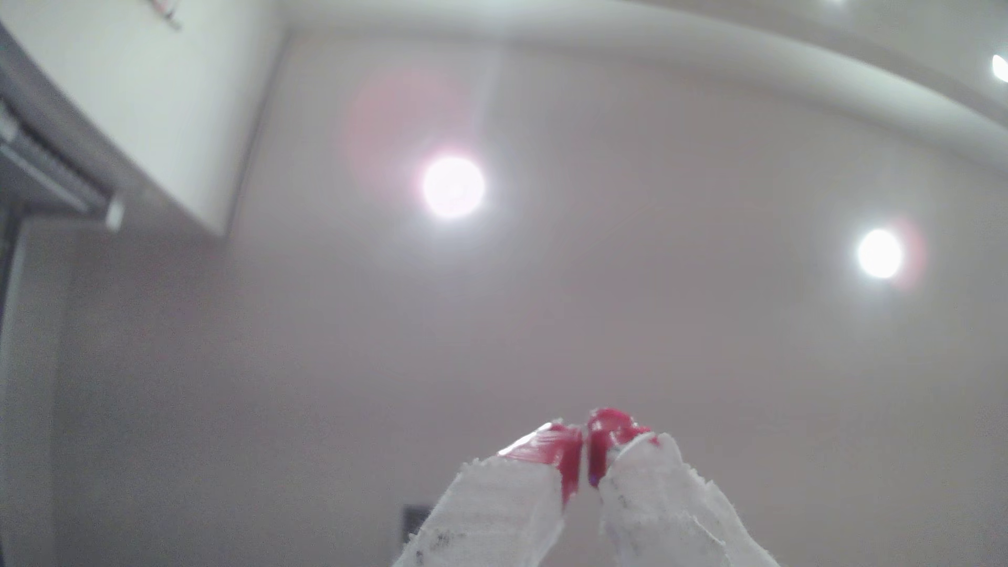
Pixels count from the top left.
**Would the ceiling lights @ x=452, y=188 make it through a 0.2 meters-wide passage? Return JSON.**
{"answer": true}

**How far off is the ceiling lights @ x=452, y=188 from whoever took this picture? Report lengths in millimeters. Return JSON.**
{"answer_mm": 1182}

